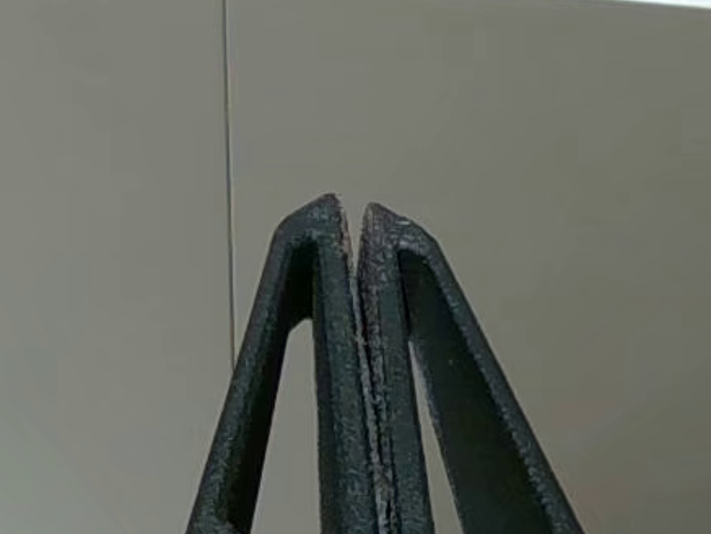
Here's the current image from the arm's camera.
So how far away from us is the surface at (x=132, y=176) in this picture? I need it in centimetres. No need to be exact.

32 cm

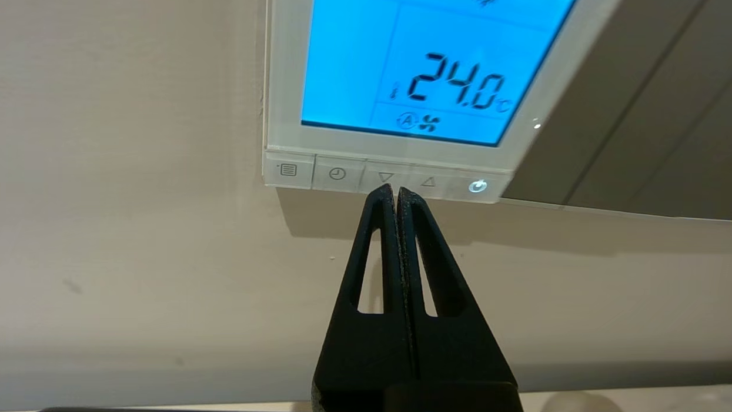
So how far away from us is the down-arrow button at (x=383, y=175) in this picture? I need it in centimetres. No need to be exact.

13 cm

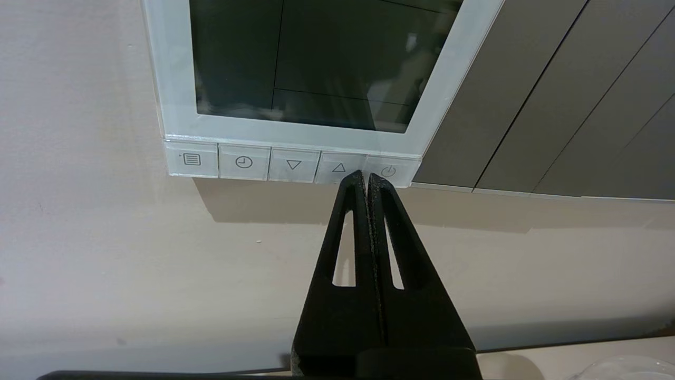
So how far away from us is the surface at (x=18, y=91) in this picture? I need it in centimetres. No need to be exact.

10 cm

